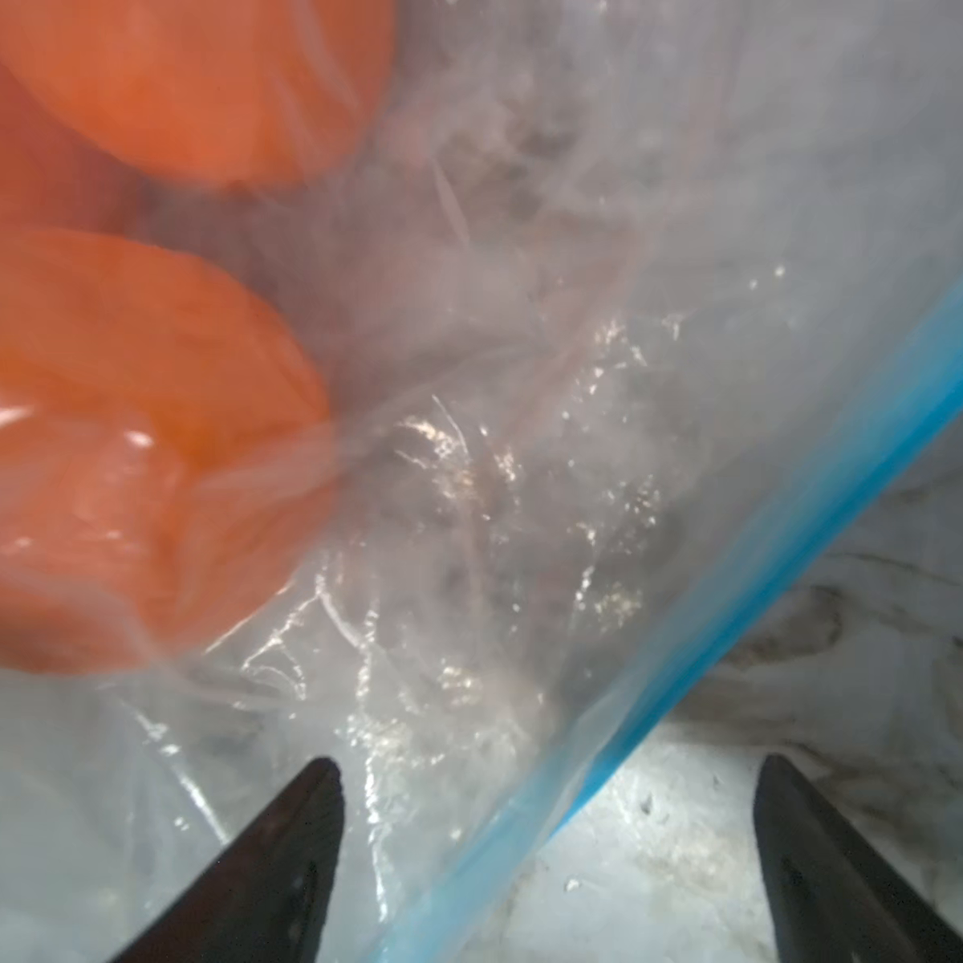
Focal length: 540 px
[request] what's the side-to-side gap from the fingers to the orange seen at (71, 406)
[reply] Left by 0.063 metres.
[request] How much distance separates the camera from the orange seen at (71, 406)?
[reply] Roughly 0.071 metres.
